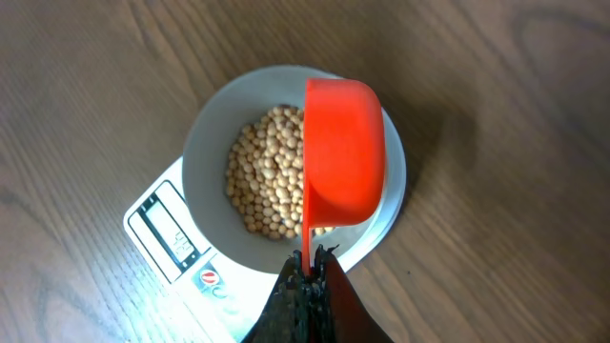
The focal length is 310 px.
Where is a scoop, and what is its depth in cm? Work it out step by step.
Position in the image: (344, 146)
Opposite edges: (304, 176), (384, 177)
Apparent size = sqrt((384 - 304)^2 + (177 - 176)^2) = 80 px
Physical size: about 2.8 cm
Distance = focal length * physical size / apparent size = 310 * 2.8 / 80 = 10.8 cm
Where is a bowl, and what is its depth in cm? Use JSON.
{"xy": [270, 87], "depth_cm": 19.3}
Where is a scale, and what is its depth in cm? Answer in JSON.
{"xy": [197, 272], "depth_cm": 24.2}
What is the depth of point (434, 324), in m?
0.231
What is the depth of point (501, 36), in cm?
24.5
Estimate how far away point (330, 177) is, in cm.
10.5
